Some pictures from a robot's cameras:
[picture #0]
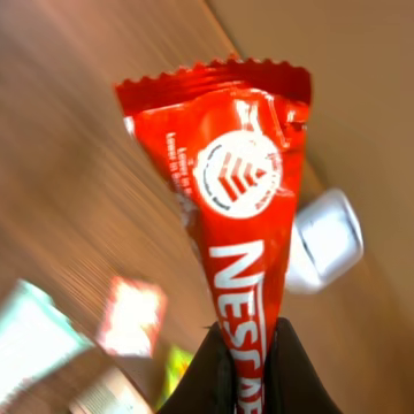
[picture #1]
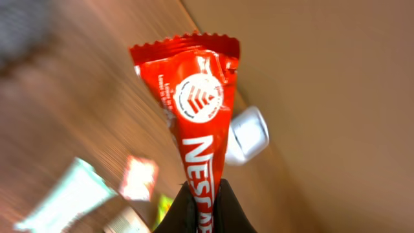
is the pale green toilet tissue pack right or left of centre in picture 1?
left
